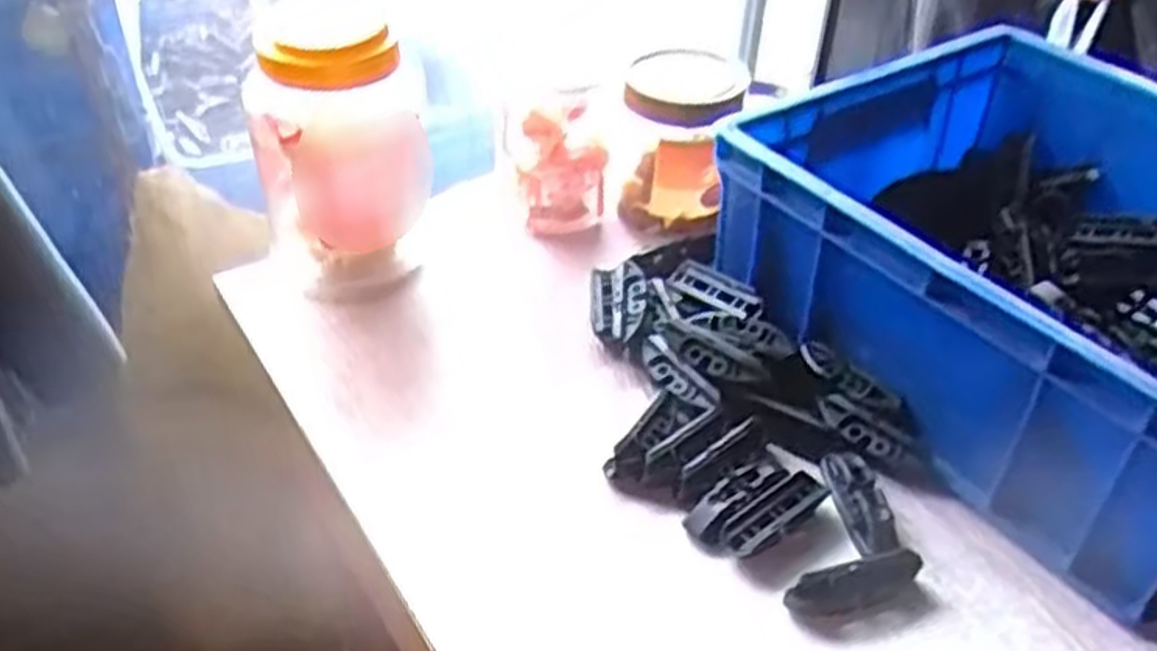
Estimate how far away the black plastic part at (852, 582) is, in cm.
50.6
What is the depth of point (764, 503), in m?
0.535
